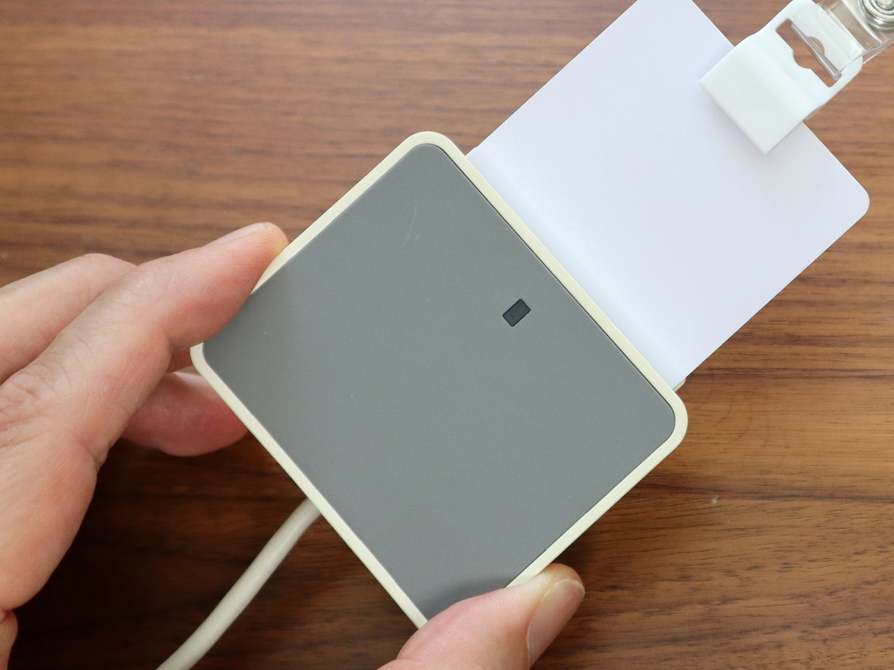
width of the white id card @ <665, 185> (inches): 2.2
